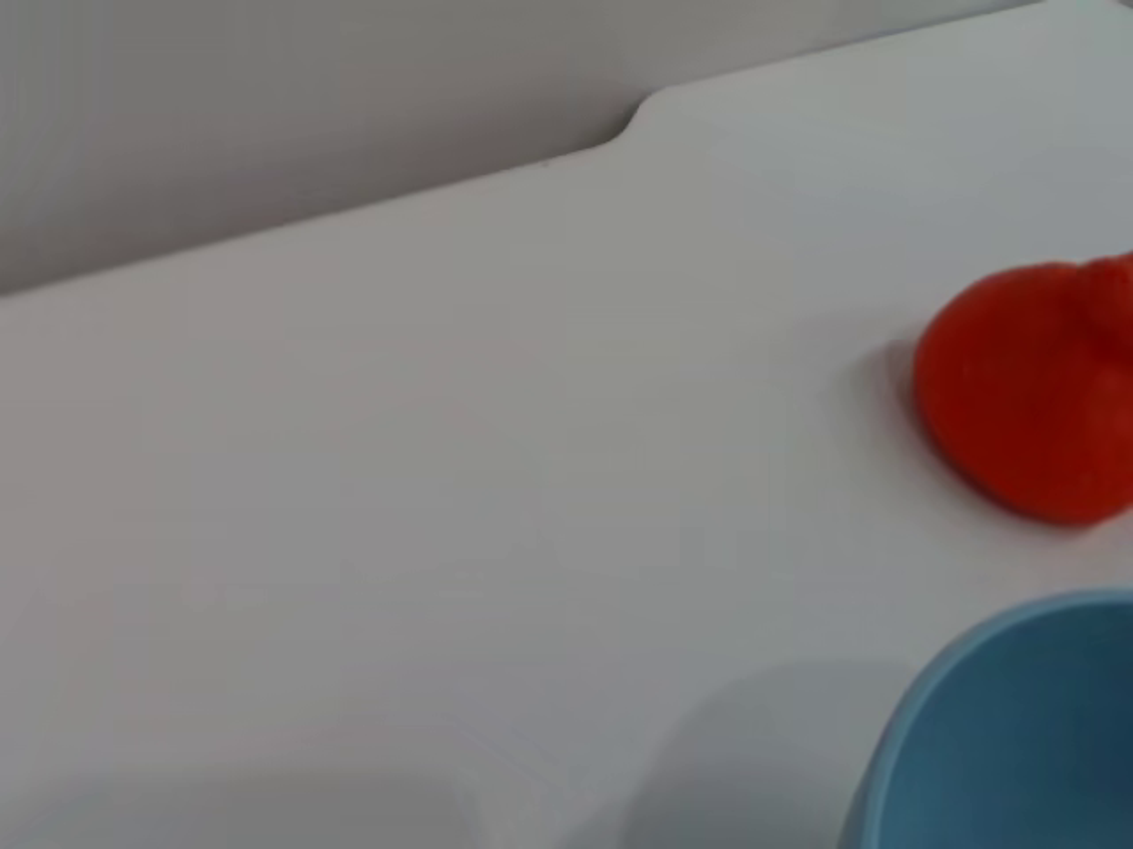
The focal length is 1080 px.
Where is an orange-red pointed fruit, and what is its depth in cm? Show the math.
Pixel: (1034, 411)
Edge pixels: (1022, 267), (1022, 515)
Apparent size = 515 - 267 = 248 px
Actual size ≈ 7.8 cm
Depth = focal length * actual size / apparent size = 1080 * 7.8 / 248 = 34.0 cm
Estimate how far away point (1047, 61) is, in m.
0.579
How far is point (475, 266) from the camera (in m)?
0.369
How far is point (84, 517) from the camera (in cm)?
27.2
